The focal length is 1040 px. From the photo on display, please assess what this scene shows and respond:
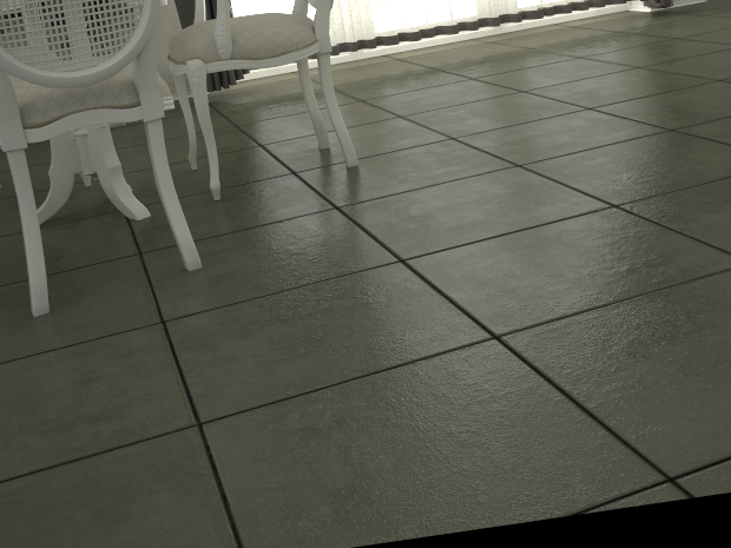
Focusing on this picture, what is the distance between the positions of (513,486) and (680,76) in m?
3.22

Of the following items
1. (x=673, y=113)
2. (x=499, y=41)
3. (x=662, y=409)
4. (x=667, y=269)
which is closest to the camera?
(x=662, y=409)

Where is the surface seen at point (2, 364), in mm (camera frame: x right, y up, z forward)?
(-787, -189, 2402)

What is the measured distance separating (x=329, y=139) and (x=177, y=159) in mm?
625

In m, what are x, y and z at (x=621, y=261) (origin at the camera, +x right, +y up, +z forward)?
(0.59, 0.03, 2.37)

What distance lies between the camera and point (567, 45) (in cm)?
573

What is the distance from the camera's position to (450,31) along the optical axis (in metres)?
6.20

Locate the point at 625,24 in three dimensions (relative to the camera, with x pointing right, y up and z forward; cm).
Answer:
(161, 154, 624)

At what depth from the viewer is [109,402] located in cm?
211

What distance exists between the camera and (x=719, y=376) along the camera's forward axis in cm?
178

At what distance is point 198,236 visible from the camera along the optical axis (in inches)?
124

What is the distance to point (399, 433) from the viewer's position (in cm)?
179

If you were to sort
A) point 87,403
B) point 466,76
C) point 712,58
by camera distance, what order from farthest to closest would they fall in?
point 466,76 > point 712,58 > point 87,403

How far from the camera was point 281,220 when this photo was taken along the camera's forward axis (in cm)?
315

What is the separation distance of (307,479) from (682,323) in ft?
2.58

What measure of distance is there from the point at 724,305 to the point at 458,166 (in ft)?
4.98

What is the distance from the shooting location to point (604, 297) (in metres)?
2.19

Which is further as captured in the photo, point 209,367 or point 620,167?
point 620,167

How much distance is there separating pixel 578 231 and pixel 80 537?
1433mm

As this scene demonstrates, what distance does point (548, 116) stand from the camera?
399 centimetres

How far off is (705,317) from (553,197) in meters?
0.98

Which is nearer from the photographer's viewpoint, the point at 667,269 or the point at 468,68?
the point at 667,269

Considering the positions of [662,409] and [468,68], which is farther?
[468,68]
